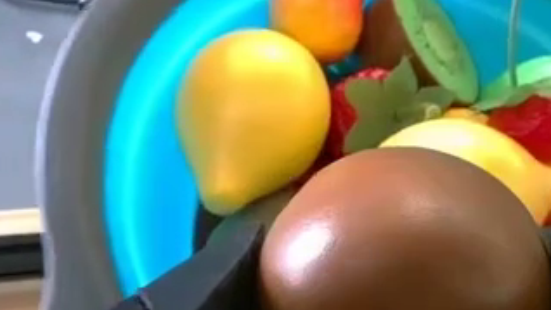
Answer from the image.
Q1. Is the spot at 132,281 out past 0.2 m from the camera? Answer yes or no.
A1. no

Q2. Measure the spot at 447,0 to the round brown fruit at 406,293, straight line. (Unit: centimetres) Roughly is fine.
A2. Estimated: 16 cm.

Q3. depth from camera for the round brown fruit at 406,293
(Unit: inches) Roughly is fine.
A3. About 3 in from the camera.

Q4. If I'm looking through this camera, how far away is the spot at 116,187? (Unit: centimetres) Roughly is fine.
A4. Looks like 13 cm.

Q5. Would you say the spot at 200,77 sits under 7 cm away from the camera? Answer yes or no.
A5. no

